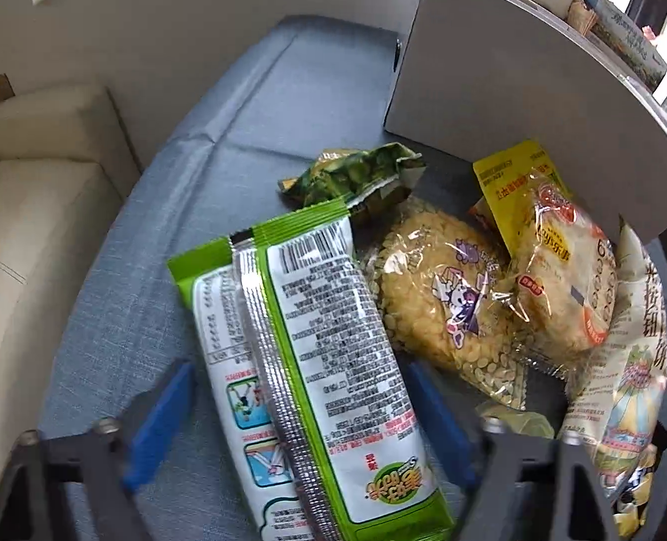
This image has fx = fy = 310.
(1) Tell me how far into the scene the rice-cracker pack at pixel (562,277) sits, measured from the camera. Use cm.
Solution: Estimated at 11.0 centimetres.
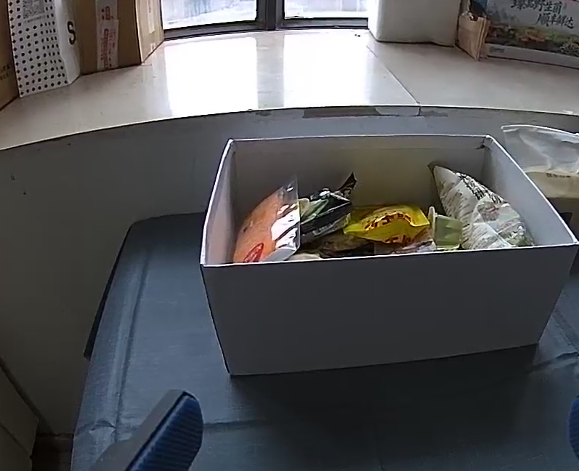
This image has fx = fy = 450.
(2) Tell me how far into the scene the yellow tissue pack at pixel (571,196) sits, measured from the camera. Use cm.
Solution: Estimated at 43.0 centimetres.
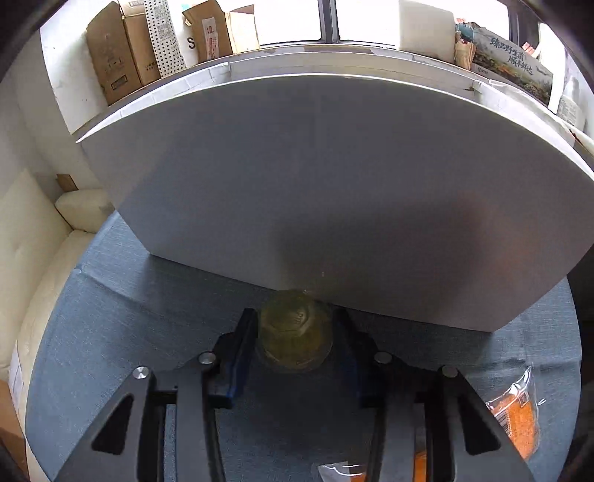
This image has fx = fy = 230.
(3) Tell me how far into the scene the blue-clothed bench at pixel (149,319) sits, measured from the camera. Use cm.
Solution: Estimated at 13.8 centimetres.
